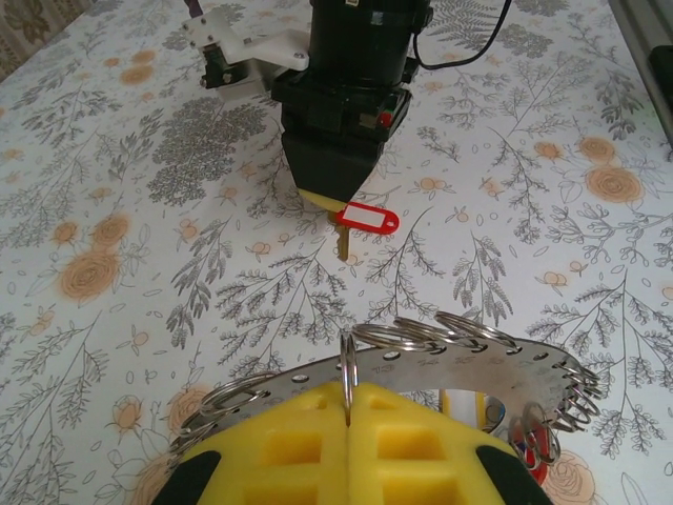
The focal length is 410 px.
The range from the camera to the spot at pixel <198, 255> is 30 centimetres.
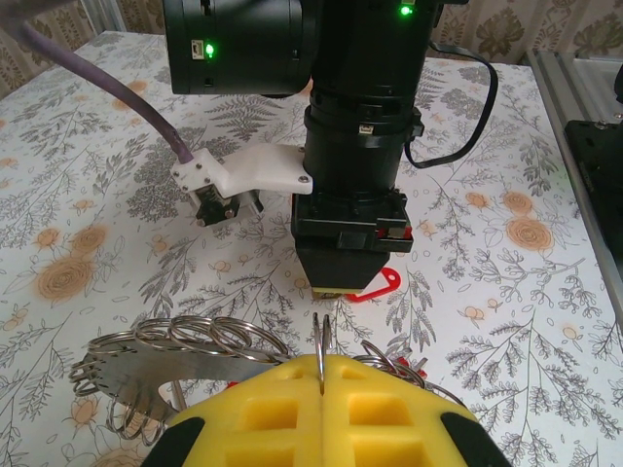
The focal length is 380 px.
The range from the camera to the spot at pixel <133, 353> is 12 centimetres.
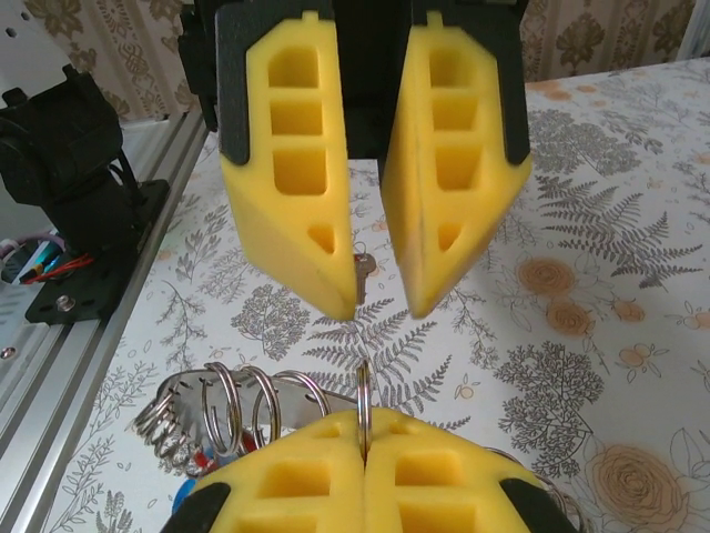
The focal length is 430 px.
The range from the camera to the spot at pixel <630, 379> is 25 centimetres.
